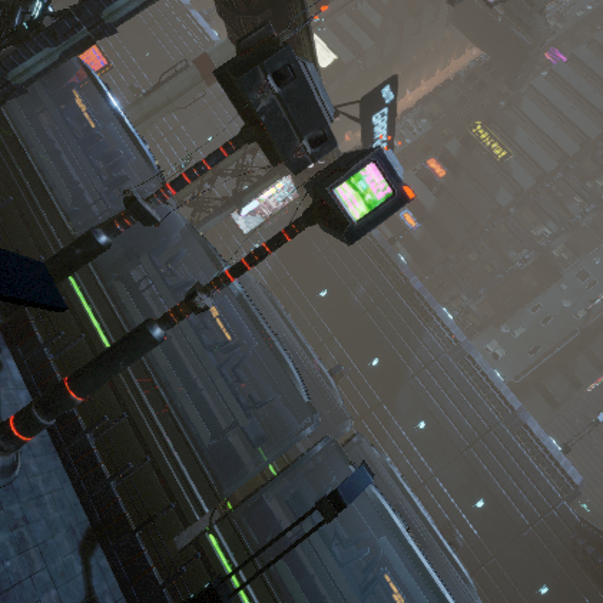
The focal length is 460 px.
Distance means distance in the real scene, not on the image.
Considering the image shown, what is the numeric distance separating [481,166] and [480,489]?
100ft

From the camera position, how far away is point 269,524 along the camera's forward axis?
1409cm

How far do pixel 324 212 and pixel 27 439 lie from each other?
7.11 metres

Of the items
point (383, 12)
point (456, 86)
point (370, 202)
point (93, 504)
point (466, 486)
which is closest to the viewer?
point (370, 202)

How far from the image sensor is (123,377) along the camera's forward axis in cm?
1276

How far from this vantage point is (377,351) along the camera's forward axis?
3570 centimetres

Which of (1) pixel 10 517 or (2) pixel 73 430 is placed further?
(2) pixel 73 430

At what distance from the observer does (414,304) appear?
36.2 meters

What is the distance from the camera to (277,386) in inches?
764

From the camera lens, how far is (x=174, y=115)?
41.7 meters

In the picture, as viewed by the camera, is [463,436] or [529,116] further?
[529,116]

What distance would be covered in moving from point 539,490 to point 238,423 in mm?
28168

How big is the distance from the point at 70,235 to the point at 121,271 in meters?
2.44

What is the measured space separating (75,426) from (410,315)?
27844 millimetres

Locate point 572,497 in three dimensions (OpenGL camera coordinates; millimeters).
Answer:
(18493, -13085, -32400)

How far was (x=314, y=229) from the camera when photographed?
3772 centimetres

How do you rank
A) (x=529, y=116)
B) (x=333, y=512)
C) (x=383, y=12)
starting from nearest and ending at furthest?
(x=333, y=512)
(x=529, y=116)
(x=383, y=12)

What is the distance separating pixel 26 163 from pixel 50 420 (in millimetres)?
9111

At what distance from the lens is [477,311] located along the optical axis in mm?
46796

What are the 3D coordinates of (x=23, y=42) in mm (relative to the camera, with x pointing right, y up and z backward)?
(-7894, 7415, -12538)

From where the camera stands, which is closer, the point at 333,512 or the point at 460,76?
the point at 333,512

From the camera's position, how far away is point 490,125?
4665cm

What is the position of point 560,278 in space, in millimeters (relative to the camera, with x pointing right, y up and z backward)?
(26780, 2555, -46124)
